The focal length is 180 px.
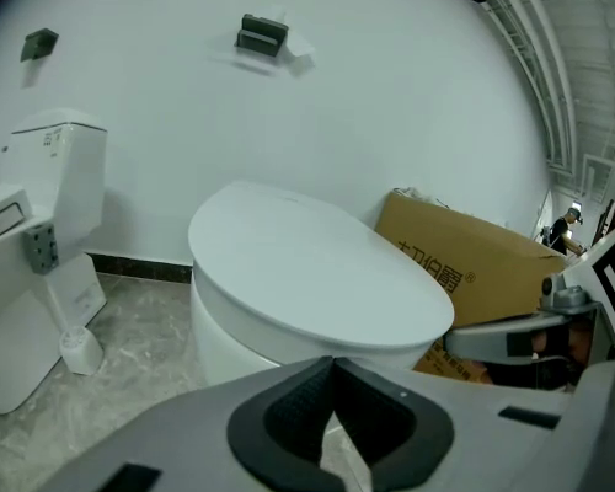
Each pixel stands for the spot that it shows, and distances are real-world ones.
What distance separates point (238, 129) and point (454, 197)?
1.353 meters

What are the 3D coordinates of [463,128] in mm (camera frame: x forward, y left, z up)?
(882, -984, 821)

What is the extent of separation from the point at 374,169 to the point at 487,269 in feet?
2.192

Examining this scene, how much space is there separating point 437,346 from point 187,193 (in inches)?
43.60

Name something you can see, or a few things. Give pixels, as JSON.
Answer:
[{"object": "brush", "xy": [74, 332]}, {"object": "bowl", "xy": [226, 336]}]

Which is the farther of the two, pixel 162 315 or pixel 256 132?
pixel 256 132

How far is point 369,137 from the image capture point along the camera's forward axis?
0.788m

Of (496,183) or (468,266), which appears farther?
(496,183)

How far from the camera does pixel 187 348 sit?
49.1 centimetres

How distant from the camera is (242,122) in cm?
64.8

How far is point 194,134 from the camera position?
61.5cm

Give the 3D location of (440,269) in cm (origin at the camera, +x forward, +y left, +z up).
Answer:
(56.3, -47.9, -7.8)

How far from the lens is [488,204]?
122.2 centimetres

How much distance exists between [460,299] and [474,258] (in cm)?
14.3

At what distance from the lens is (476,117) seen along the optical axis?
0.873 meters

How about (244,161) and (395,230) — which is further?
(395,230)

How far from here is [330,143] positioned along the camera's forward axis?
2.496 ft

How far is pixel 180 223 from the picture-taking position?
709 mm
